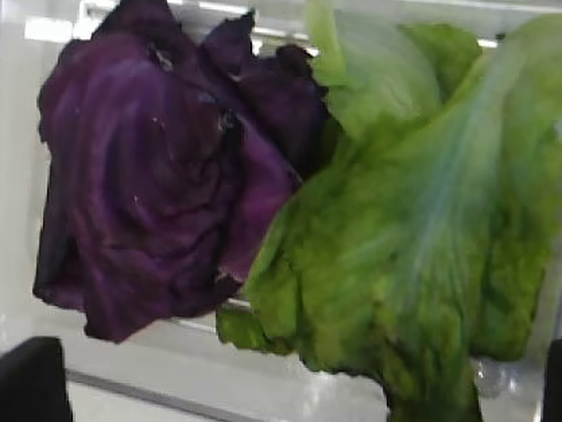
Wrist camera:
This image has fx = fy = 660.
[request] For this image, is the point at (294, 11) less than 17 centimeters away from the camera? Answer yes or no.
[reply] no
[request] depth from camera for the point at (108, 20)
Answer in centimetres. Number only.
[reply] 22.6
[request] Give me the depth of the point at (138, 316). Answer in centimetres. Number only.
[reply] 23.2
